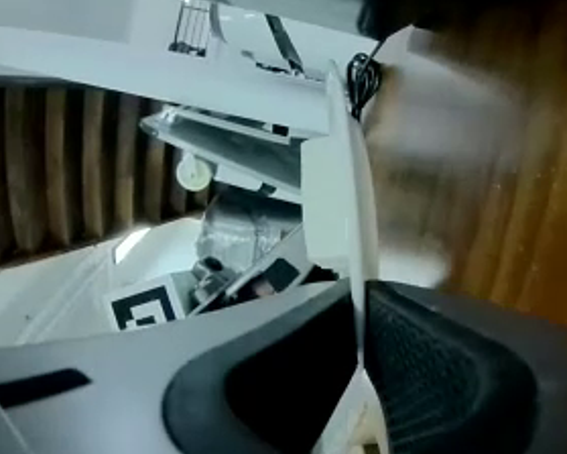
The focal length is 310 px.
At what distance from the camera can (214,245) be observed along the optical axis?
2.790 meters

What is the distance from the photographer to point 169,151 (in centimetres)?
338.2

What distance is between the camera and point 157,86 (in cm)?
126.7

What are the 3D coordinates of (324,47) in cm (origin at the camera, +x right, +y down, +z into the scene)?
(18.1, -89.7, 136.6)

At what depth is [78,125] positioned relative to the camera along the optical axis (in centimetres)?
251.0

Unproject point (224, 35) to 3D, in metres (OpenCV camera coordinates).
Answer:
(-0.359, -0.986, 1.441)

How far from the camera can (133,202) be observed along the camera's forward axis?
3.226 m

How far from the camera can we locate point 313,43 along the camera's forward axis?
135.5cm

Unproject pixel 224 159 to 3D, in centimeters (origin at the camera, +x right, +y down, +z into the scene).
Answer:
(-23.8, -25.6, 121.6)

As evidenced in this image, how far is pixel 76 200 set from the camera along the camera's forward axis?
2.841 metres

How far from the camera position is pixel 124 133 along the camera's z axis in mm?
2850

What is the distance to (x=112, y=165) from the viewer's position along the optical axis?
298.2cm
